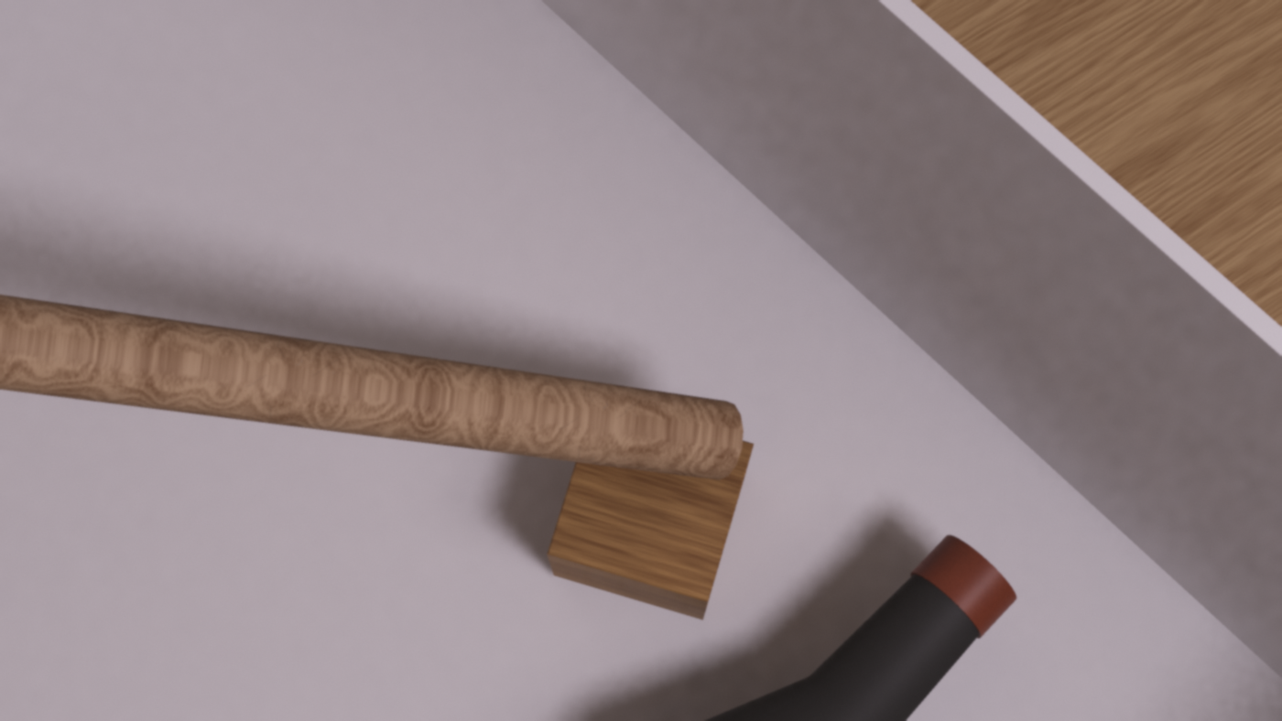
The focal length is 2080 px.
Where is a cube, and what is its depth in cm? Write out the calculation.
Location: (646, 532)
Endpoints: (569, 485), (728, 531)
Size in the image = √((728 - 569)² + (531 - 485)²) = 166 px
True size ≈ 5.2 cm
Depth = focal length × true size / size in the image = 2080 × 5.2 / 166 = 65.2 cm
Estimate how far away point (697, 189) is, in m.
0.737
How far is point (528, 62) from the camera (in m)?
0.748
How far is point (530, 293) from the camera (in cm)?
72.8
